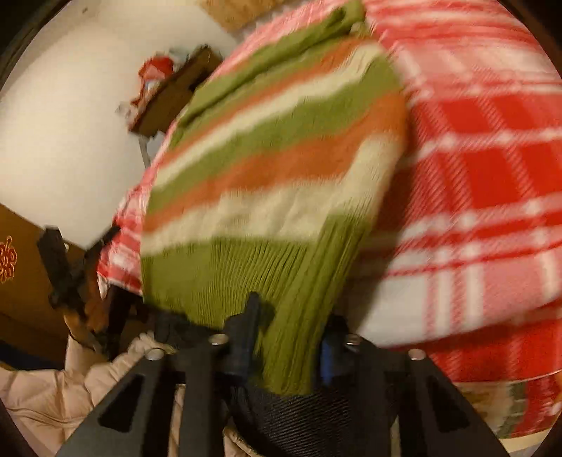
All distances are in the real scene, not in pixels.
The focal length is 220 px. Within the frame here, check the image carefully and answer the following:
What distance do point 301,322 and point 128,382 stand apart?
0.081m

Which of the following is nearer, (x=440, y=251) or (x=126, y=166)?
(x=440, y=251)

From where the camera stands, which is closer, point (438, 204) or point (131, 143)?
point (438, 204)

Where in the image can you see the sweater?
(281, 158)

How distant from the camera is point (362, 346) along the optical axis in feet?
0.260

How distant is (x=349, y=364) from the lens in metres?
0.074

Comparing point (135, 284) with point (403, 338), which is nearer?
point (403, 338)

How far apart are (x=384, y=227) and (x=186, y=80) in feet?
7.046

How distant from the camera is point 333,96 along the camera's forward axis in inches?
5.23

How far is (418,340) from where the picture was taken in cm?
8.8

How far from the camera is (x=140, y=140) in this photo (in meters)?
1.565

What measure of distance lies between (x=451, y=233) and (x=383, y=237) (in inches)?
1.54

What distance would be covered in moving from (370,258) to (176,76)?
214.0 centimetres

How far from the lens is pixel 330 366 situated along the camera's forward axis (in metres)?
0.075

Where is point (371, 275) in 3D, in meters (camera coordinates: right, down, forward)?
(0.048, 0.018, 0.109)

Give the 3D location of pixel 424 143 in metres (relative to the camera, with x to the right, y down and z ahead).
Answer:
(0.088, -0.062, 0.103)

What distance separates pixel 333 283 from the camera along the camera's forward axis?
0.097m

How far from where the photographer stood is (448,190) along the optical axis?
9.0 cm
